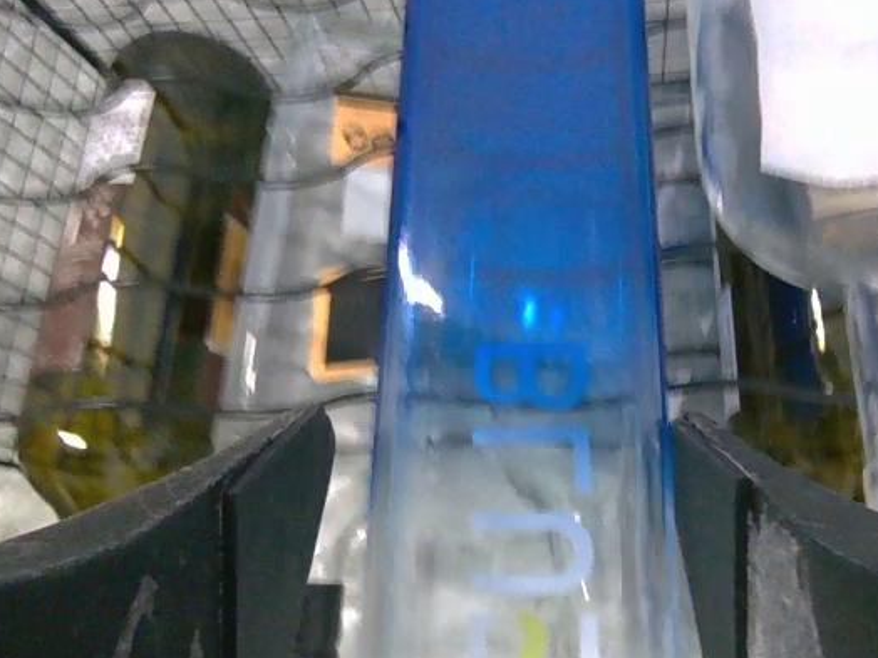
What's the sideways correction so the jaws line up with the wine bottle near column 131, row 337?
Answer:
That's 5.8 inches left.
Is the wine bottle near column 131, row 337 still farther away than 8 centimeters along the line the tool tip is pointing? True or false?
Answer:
true
